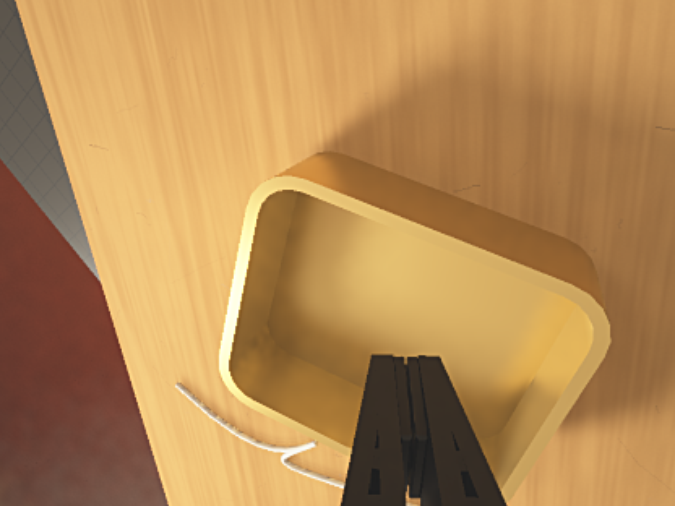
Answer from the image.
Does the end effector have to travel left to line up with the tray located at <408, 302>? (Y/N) N
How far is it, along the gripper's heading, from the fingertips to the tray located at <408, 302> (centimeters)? 10.5 cm forward.
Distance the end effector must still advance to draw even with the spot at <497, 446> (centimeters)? 7.7 cm.
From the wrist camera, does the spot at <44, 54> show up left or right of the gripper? Left, no doubt.
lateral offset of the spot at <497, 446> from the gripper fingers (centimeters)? Probably 5.3 cm right.
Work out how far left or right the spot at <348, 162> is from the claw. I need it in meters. Should be 0.014 m left.
